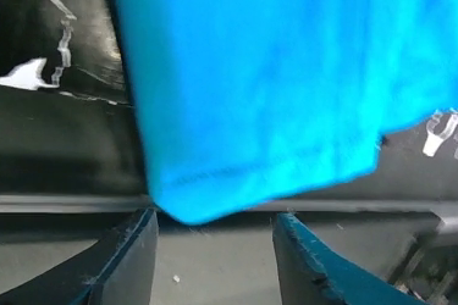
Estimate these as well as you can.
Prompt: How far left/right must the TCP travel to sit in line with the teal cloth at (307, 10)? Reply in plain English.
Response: Laterally, the teal cloth lies away from the gripper tips by 2.5 centimeters right.

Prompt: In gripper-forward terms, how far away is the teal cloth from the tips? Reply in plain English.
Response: The along-axis distance from the fingertips to the teal cloth works out to 3.6 centimeters.

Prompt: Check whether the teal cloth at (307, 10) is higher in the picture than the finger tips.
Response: Yes.

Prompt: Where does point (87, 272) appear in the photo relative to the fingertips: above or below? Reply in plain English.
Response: In the photo, point (87, 272) is below the fingertips.

